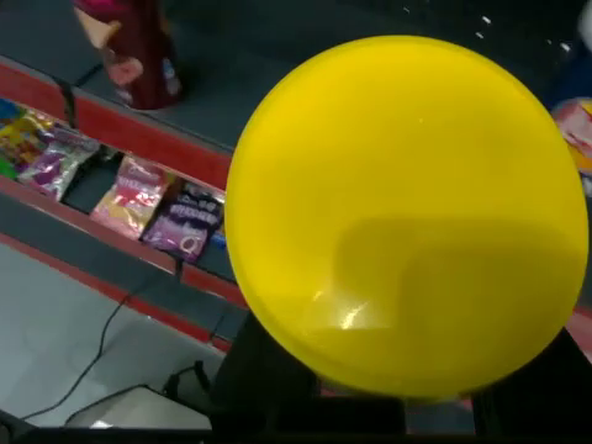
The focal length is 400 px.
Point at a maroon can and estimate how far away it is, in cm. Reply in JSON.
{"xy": [123, 24], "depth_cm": 31.1}
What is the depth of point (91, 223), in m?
0.783
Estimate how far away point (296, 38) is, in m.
0.480
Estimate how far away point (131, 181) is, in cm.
79.4
